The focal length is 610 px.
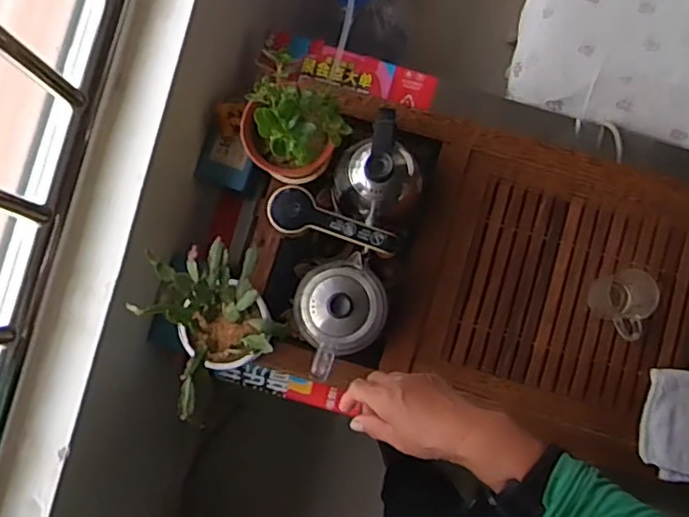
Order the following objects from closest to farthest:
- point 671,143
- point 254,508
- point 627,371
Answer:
1. point 627,371
2. point 671,143
3. point 254,508

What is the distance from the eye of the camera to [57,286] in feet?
2.605

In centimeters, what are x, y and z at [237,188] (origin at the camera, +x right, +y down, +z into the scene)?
(-16.7, -10.9, 96.1)

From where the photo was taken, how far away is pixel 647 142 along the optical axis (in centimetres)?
102.7

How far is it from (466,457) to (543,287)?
1.625ft

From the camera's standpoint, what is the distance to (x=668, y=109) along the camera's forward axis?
1.035 metres

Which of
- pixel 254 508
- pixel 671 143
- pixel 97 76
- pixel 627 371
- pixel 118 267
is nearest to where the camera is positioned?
pixel 97 76

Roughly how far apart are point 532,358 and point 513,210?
0.230 m

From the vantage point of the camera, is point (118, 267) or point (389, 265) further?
point (389, 265)

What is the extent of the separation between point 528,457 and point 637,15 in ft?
2.907

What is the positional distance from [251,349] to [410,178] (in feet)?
1.060

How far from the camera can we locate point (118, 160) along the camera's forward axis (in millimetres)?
813

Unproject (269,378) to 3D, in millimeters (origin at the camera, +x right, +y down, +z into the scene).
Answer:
(-122, 195, 996)

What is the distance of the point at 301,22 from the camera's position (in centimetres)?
120.3

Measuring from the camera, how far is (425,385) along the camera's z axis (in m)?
0.558

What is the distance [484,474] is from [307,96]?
1.753 feet

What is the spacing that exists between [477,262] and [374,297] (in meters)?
0.237

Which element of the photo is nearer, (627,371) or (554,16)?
(627,371)

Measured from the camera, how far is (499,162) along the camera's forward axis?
0.950 meters

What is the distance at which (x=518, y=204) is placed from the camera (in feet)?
3.101

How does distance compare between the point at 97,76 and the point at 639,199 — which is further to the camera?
the point at 639,199

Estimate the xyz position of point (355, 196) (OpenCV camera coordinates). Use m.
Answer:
(0.015, -0.086, 0.847)

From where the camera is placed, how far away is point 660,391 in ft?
2.948
